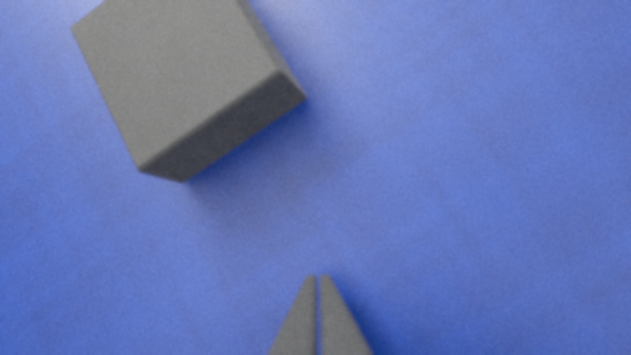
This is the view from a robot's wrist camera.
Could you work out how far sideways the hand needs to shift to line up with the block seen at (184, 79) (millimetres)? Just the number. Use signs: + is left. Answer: 27
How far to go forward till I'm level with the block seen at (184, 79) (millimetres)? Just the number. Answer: 21
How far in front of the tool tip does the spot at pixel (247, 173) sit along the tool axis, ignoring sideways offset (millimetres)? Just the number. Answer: 22
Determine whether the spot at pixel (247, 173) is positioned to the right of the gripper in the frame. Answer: no
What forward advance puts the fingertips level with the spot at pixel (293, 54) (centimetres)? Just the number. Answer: 3.7
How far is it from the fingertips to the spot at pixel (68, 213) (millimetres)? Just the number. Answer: 68
